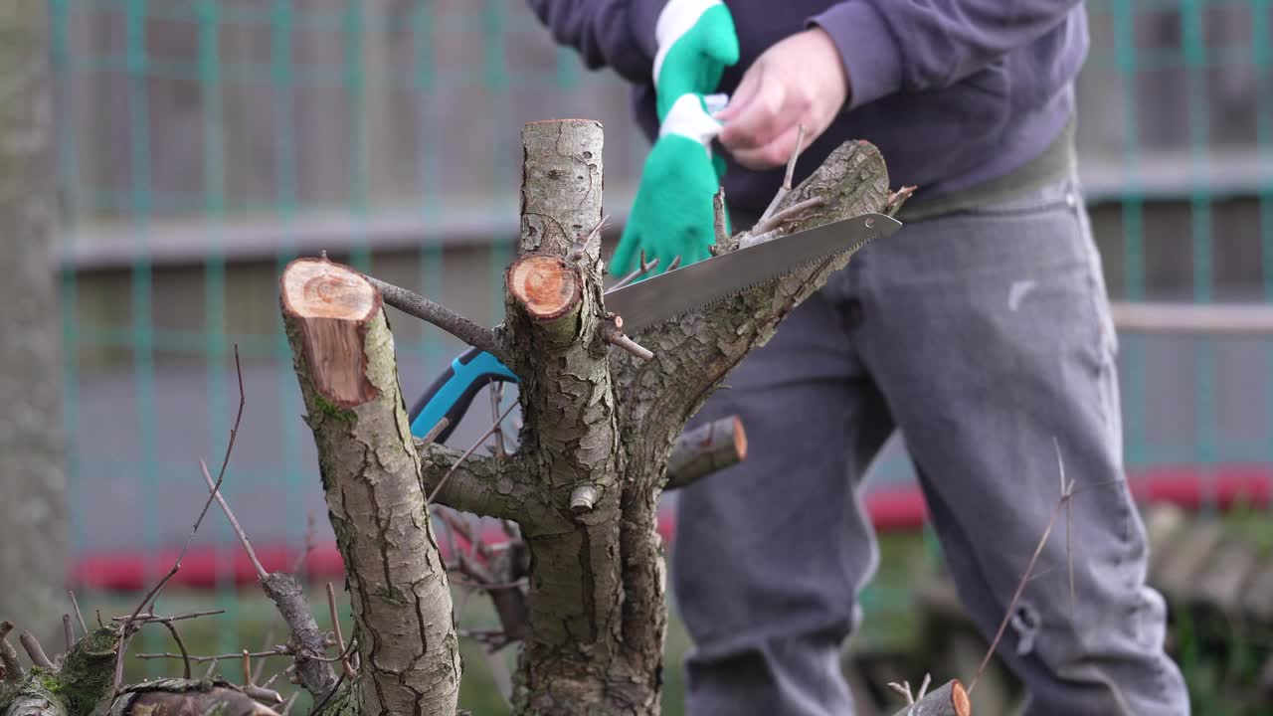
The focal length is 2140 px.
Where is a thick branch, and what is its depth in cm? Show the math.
Position in the image: (571, 441)
Opposite edges: (550, 125), (581, 711)
Size in the image = √((581 − 550)² + (711 − 125)²) = 587 px
True size ≈ 48.1 cm
Distance from the camera = focal length × true size ÷ size in the image = 2140 × 48.1 ÷ 587 = 175.4 cm
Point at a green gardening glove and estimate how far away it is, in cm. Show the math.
Position in the image: (673, 194)
Opposite edges: (649, 274), (701, 98)
Size in the image = √((701 − 649)² + (274 − 98)²) = 184 px
True size ≈ 17.7 cm
Distance from the camera = focal length × true size ÷ size in the image = 2140 × 17.7 ÷ 184 = 205.9 cm
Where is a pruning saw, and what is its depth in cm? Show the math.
Position in the image: (660, 306)
Opposite edges: (413, 409), (882, 214)
Size in the image = √((882 − 413)² + (409 − 214)²) = 508 px
True size ≈ 42.8 cm
Distance from the camera = focal length × true size ÷ size in the image = 2140 × 42.8 ÷ 508 = 180.3 cm
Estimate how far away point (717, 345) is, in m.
1.82
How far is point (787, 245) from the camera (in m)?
1.79
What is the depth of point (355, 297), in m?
1.55
